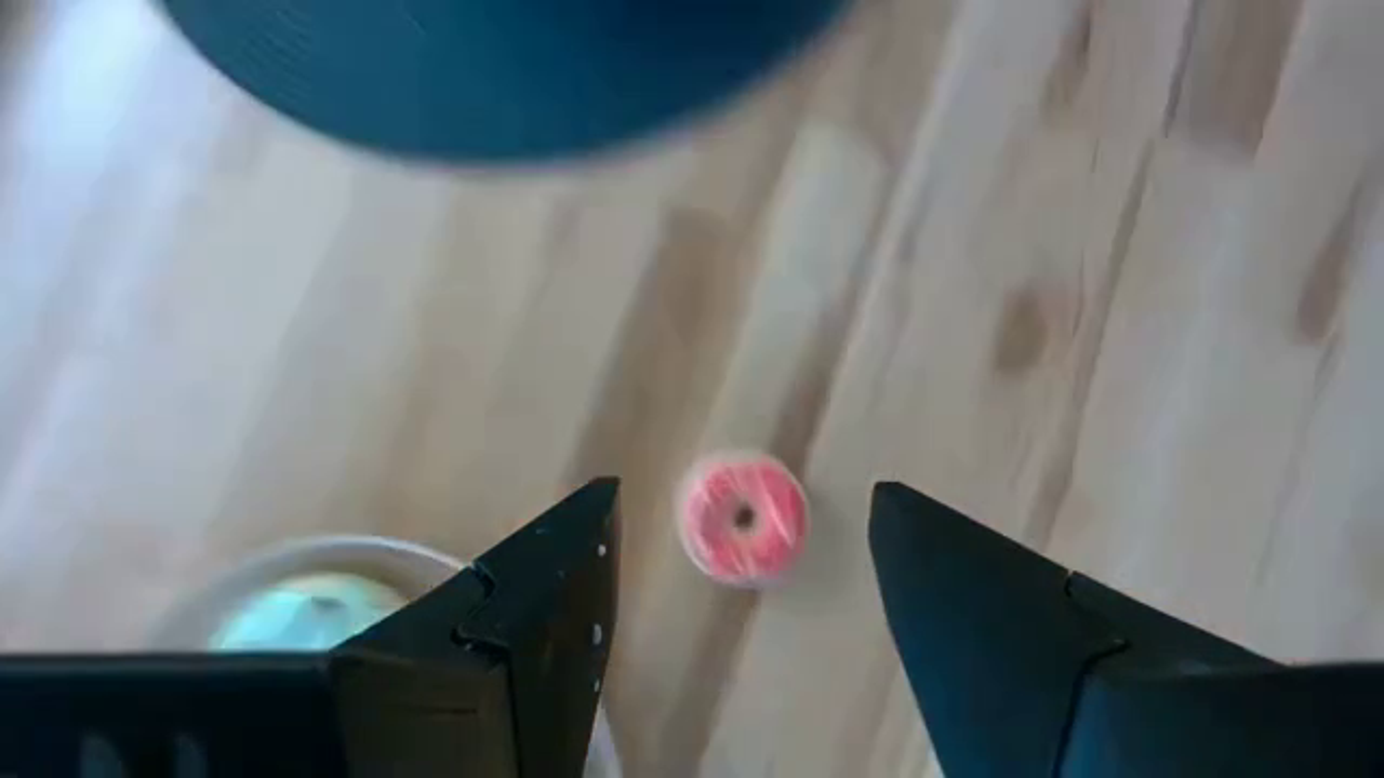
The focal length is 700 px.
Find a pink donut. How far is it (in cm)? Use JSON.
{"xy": [742, 504], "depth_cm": 26.7}
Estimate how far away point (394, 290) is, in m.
0.298
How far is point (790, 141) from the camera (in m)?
0.296
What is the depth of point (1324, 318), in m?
0.278
